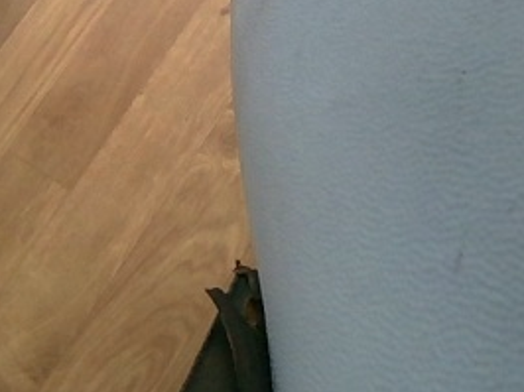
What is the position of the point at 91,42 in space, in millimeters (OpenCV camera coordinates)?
(-184, -166, 829)

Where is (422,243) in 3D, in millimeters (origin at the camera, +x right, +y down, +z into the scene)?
(13, 4, 66)

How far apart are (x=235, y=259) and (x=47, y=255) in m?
0.188

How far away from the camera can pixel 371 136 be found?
6.9cm

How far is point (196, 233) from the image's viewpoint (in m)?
0.709

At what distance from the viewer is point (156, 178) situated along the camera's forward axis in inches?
29.20

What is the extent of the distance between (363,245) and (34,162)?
76.2cm

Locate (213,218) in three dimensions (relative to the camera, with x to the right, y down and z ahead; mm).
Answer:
(-44, 18, 710)

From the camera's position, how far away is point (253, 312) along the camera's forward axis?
7.5cm

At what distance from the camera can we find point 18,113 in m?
0.821

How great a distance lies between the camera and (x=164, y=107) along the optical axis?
770mm

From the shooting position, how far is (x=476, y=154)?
0.065 meters

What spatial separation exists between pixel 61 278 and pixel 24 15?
0.328m

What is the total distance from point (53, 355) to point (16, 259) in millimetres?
108

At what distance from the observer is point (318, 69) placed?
0.073 meters

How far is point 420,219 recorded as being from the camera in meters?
0.066

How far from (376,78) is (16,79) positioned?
0.828 metres
